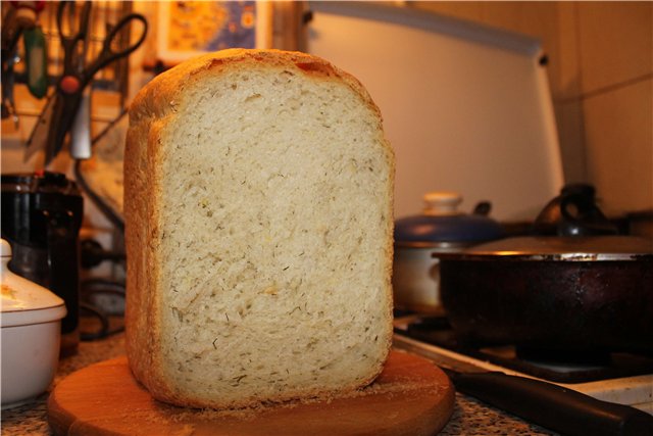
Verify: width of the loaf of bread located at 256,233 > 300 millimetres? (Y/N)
N
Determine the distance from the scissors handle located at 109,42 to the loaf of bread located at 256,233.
272 millimetres
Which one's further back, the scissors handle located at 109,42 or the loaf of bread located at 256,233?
The scissors handle
